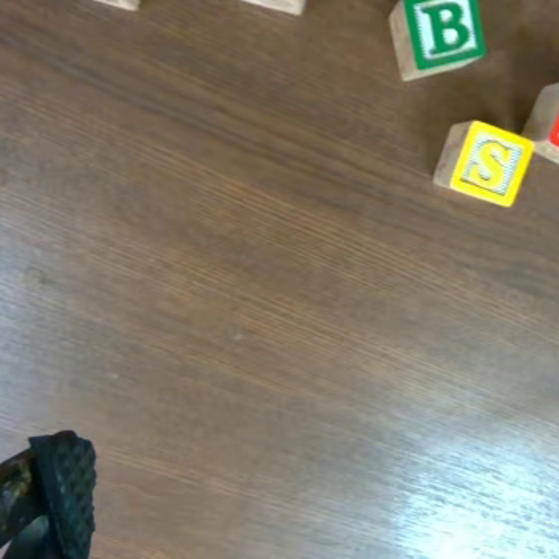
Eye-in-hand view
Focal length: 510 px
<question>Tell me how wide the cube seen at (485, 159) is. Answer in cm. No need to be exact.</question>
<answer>4 cm</answer>
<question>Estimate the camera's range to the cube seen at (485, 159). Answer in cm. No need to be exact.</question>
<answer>22 cm</answer>
